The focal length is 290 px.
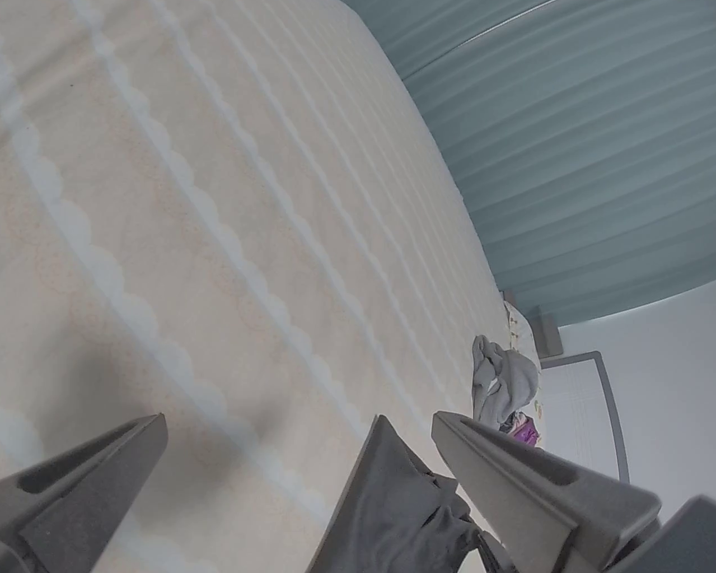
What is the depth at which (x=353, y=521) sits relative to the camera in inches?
7.42

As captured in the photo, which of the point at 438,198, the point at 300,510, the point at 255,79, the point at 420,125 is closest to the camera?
the point at 300,510

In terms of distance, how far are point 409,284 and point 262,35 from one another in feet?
1.232

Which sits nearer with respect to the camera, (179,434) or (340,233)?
(179,434)

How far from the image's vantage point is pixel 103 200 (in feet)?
0.354

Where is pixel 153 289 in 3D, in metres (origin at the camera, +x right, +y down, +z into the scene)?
(-0.103, 0.002, 0.124)

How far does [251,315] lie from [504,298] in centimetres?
182.2

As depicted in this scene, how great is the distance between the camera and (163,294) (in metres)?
0.128

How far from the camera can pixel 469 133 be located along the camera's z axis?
1.331 meters

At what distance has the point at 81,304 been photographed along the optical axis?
9.2cm

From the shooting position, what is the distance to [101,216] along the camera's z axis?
10.6 cm

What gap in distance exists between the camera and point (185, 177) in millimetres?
154

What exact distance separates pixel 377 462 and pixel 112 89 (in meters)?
0.341

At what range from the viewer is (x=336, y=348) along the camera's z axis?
23.8 centimetres

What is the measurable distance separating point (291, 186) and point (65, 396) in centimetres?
22.2

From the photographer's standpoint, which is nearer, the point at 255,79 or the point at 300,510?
the point at 300,510

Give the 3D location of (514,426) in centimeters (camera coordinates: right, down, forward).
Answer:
(41.4, 35.6, 68.4)

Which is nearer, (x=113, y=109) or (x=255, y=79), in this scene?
(x=113, y=109)

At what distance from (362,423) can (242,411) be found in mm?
125

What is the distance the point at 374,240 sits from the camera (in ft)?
1.139

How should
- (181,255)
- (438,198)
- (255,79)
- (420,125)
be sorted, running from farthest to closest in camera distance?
(420,125) > (438,198) > (255,79) > (181,255)

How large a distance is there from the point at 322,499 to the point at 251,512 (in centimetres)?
6.4

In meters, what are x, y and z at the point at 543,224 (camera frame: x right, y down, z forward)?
(1.014, -0.322, 1.455)
